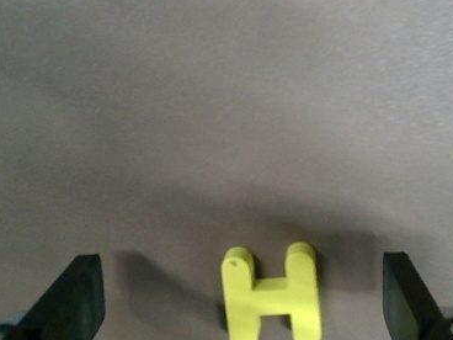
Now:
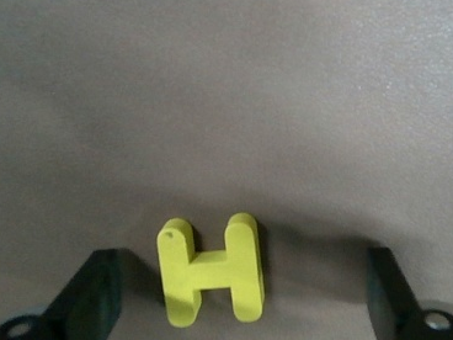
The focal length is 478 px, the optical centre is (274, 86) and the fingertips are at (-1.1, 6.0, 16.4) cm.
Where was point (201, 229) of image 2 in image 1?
[260, 257]
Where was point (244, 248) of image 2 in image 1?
[304, 276]
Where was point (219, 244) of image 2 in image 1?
[279, 272]
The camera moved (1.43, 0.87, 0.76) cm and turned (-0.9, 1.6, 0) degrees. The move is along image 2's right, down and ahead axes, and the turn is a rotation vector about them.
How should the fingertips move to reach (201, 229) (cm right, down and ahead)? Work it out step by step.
In image 1: (260, 257)
Lens distortion: small
Without the rotation = (260, 257) rotated by (0.9, -1.6, 0) degrees = (247, 249)
Shift in x = 247 − 201 = 46 px
Pixels from centre = 247 − 274 = -27 px
Depth = (focal length × move right − pixels from centre × move ahead) ÷ shift = (478 × 1.43 − (-27) × 0.76) ÷ 46 = (683.54 − (-20.52)) ÷ 46 = 704.06 ÷ 46 = 15.3 cm
Right of the camera = (x − centre x) × depth ÷ focal length = (201 − 274) × 15.3 ÷ 478 = -2.3 cm
Down from the camera = (y − centre y) × depth ÷ focal length = (229 − 86) × 15.3 ÷ 478 = 4.6 cm
Offset = (right, down, depth) − fingertips = (-2.3, 4.6, 15.3) − (-1.1, 6.0, 16.4) = (-1.2, -1.4, -1.1) cm
Would closing now pinch that exact spot? maybe
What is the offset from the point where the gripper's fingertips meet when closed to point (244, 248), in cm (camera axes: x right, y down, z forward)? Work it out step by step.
In image 1: (304, 276)
Lens distortion: small
Without the rotation = (304, 276) rotated by (0.9, -1.6, 0) degrees = (290, 267)
Shift in x = 290 − 244 = 46 px
Pixels from centre = 290 − 274 = 16 px
Depth = (focal length × move right − pixels from centre × move ahead) ÷ shift = (478 × 1.43 − 16 × 0.76) ÷ 46 = (683.54 − 12.16) ÷ 46 = 671.38 ÷ 46 = 14.6 cm
Right of the camera = (x − centre x) × depth ÷ focal length = (244 − 274) × 14.6 ÷ 478 = -0.9 cm
Down from the camera = (y − centre y) × depth ÷ focal length = (248 − 86) × 14.6 ÷ 478 = 4.9 cm
Offset = (right, down, depth) − fingertips = (-0.9, 4.9, 14.6) − (-1.1, 6.0, 16.4) = (0.2, -1.1, -1.8) cm
Would closing now pinch that exact spot? maybe
